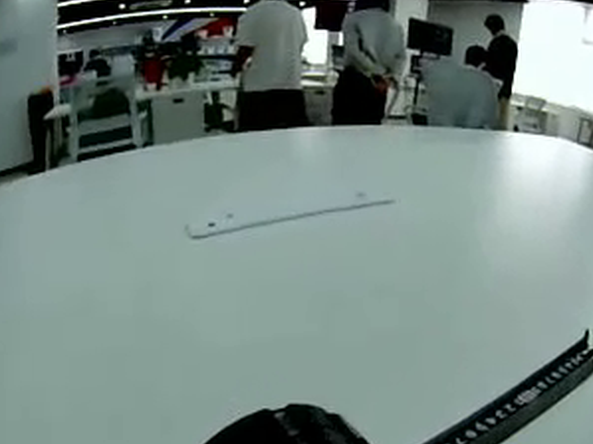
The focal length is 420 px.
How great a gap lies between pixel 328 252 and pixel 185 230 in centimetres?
17.9

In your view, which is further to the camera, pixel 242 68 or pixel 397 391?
pixel 242 68

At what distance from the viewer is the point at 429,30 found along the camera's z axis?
4.125 metres

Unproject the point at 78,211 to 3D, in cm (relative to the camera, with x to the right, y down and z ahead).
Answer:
(-33.9, -3.3, 59.5)

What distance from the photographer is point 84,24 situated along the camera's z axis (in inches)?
223.53

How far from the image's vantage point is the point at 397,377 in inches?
10.61

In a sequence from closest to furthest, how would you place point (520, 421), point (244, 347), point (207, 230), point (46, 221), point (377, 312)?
point (520, 421) → point (244, 347) → point (377, 312) → point (207, 230) → point (46, 221)

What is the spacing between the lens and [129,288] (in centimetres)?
38.3

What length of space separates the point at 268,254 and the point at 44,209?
0.440 metres

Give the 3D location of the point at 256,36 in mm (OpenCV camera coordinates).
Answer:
(-316, -1287, 2721)

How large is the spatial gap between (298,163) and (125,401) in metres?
0.584

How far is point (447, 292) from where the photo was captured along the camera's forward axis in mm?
371

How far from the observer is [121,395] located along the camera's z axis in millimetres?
255

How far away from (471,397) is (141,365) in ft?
0.776

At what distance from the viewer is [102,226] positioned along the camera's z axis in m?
0.528

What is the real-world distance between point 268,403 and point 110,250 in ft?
0.990

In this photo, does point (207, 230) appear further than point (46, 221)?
No

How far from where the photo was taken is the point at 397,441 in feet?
0.714

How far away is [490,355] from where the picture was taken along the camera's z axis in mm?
285

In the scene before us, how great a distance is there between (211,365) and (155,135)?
118.94 inches

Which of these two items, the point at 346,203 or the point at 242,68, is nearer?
the point at 346,203

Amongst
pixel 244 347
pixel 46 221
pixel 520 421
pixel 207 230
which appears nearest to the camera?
pixel 520 421

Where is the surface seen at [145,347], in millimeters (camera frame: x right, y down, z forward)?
(-119, 90, 302)
